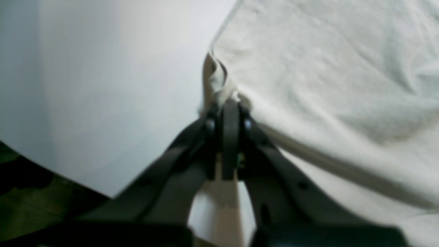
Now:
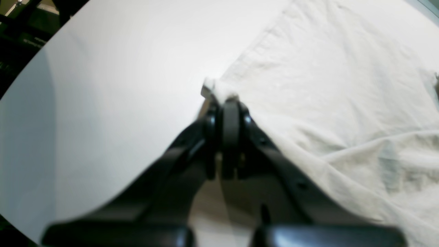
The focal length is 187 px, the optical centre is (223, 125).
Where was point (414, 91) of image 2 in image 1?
out of view
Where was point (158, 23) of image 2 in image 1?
out of view
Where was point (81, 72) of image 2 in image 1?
out of view
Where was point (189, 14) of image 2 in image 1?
out of view
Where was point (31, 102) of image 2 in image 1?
out of view
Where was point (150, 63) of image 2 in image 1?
out of view
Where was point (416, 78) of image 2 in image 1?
out of view
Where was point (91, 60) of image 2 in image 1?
out of view
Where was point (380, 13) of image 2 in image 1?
out of view
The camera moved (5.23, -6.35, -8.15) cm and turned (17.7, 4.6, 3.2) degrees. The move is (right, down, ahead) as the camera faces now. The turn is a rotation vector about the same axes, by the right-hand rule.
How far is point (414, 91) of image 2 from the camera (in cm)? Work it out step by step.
Match in image 1: out of view, so can't triangulate
Estimated depth ≈ 30.8 cm
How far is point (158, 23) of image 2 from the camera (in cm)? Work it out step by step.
Match in image 1: out of view, so can't triangulate
Estimated depth ≈ 31.2 cm
